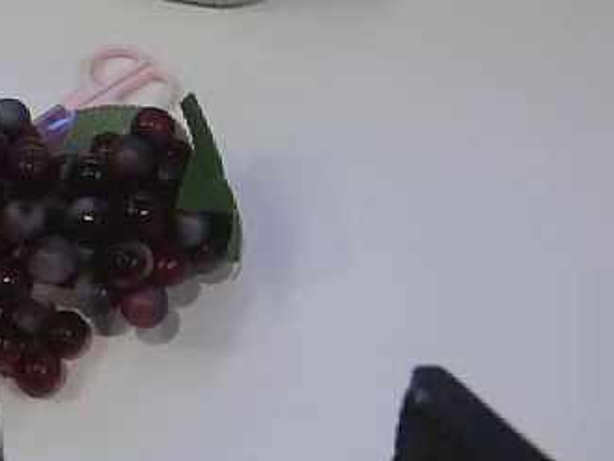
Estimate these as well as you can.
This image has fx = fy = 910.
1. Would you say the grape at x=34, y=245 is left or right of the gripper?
Left for the grape at x=34, y=245.
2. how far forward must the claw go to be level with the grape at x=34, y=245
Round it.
21 centimetres or so.
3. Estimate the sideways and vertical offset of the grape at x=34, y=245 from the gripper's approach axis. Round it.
It's 6 centimetres to the left and 8 centimetres down.
